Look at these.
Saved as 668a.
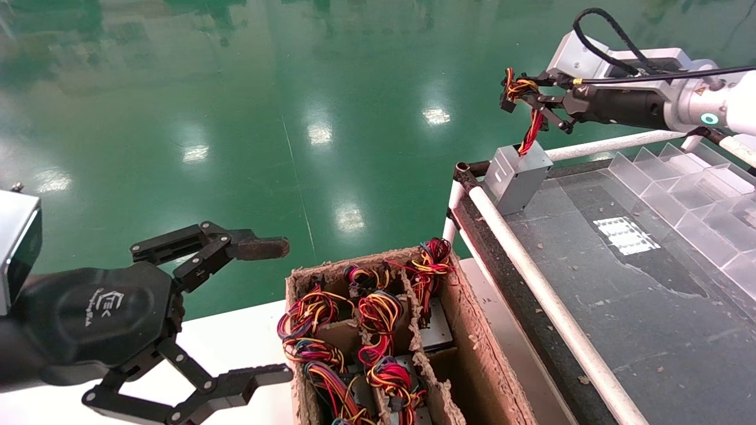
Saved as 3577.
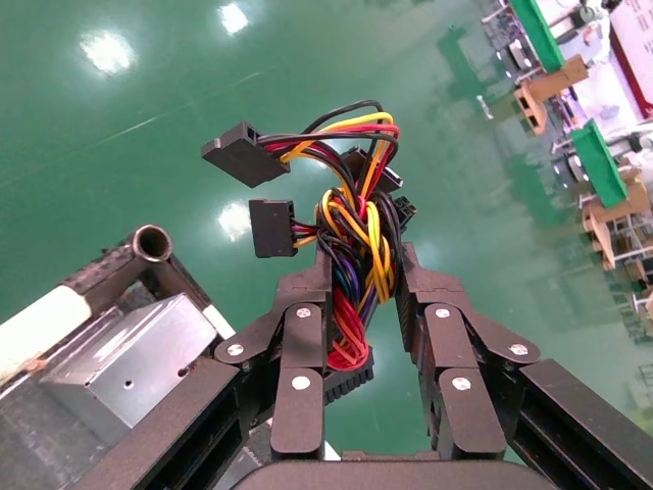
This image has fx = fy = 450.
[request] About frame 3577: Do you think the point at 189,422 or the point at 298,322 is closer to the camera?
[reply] the point at 189,422
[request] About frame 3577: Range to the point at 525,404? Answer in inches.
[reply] approximately 3.6 in
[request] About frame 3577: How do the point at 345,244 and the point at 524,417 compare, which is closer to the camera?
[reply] the point at 524,417
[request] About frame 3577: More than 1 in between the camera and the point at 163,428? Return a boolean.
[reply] true
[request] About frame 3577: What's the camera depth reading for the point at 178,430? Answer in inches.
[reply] approximately 3.0 in
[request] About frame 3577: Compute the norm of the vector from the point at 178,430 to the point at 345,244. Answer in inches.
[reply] approximately 3.1 in
